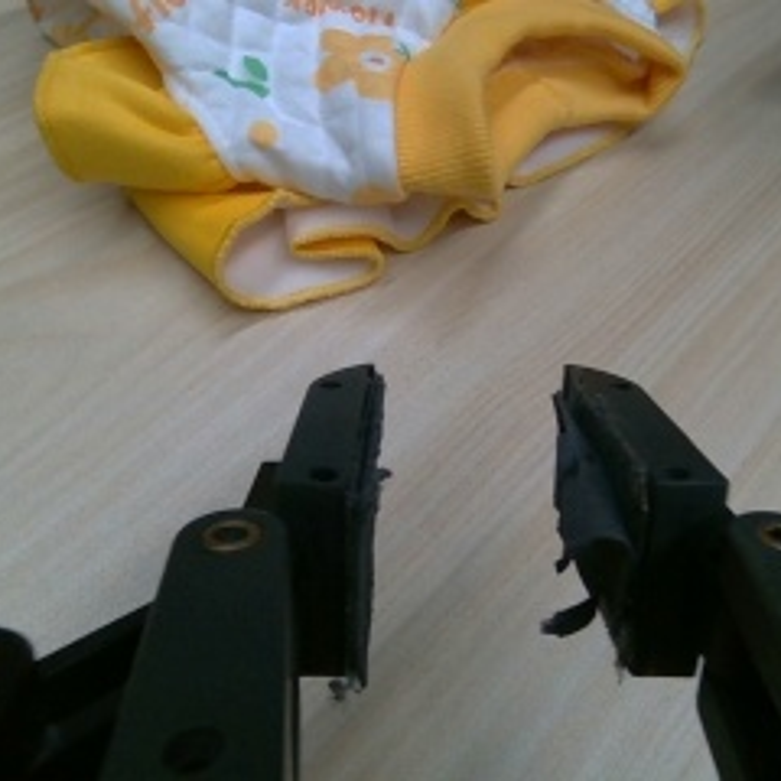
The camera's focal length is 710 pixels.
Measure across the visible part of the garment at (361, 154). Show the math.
Real span ≈ 15.4 cm
Opposite edges: (53, 154), (590, 154)
Span in the image = 590 - 53 = 537 px
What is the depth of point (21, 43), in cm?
21.6
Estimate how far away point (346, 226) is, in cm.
17.7
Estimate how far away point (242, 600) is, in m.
0.06
